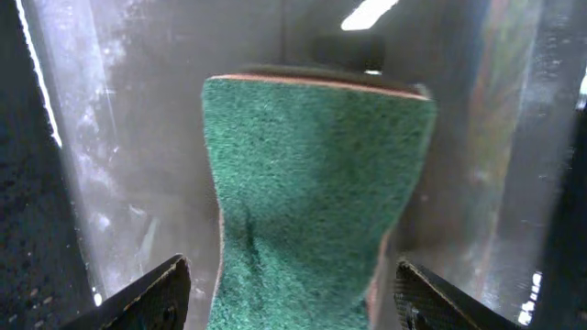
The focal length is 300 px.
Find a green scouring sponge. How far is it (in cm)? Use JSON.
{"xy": [316, 183], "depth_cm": 7.5}
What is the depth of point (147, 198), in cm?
11.5
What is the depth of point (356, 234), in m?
0.078
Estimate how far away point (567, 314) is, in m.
0.093
